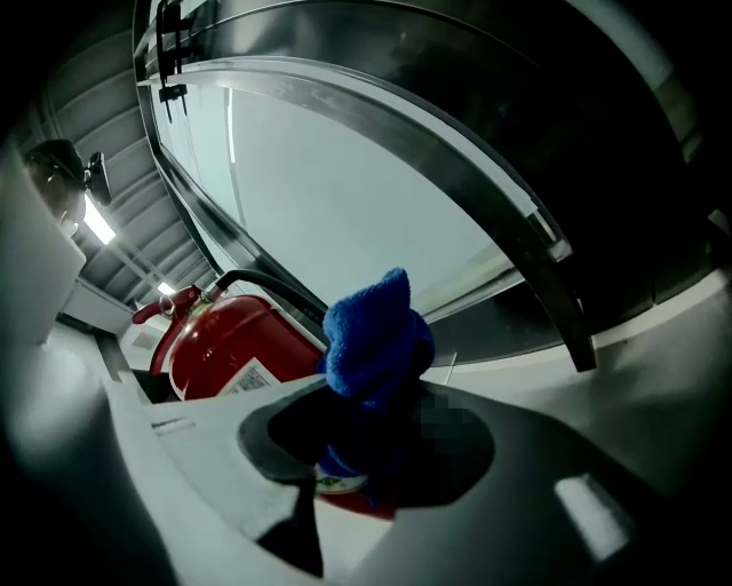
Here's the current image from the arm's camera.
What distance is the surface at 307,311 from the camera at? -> 154 millimeters
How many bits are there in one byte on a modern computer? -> There are eight bits in one byte.
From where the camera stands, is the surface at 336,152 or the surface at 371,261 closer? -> the surface at 336,152
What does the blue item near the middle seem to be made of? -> It seems to be made of soft, fuzzy fabric.
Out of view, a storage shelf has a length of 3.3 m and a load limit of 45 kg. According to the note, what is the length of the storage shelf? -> The storage shelf is 3.3 m long.
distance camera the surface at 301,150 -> 241 millimeters
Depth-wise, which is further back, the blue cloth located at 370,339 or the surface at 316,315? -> the surface at 316,315
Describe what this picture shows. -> A wide, distorted view shows a bunched-up blue cloth in front of a red fire extinguisher, with a dark-framed glass panel behind them and ceiling lights at the left.
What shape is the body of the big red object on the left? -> It is roughly a cylinder with a rounded top.
